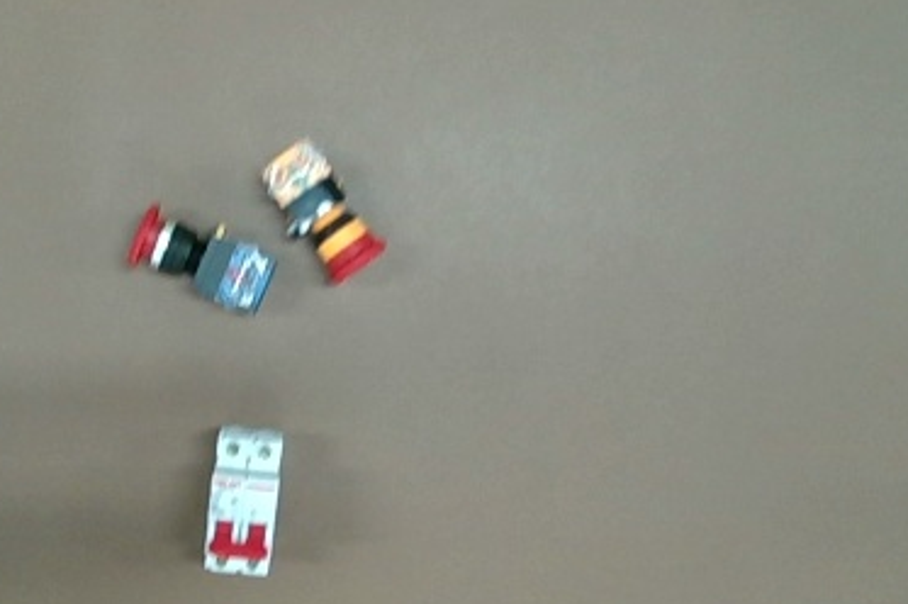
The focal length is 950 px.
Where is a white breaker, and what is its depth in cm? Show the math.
Pixel: (242, 510)
Edges: (211, 498), (277, 504)
Apparent span = √((277 − 211)² + (504 − 498)²) = 66 px
Real span ≈ 3.5 cm
Distance = focal length × real span / apparent span = 950 × 3.5 / 66 = 50.4 cm
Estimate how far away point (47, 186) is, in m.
0.54
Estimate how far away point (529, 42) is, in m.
0.55
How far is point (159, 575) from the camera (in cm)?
56.7
